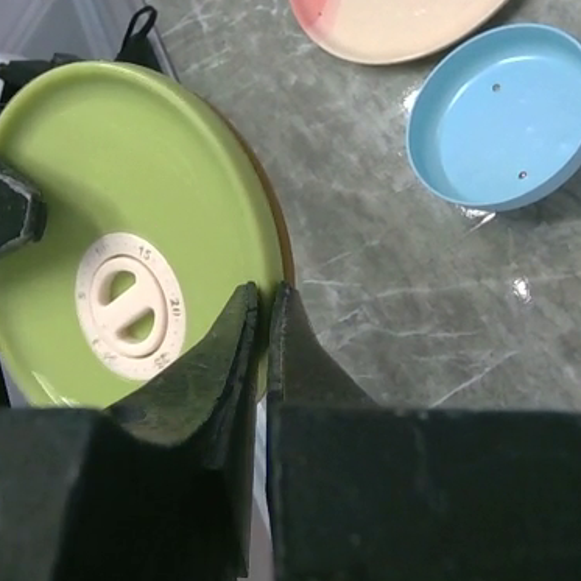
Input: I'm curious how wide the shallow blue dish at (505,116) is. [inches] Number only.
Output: 4.4
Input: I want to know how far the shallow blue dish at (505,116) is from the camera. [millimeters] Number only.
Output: 366
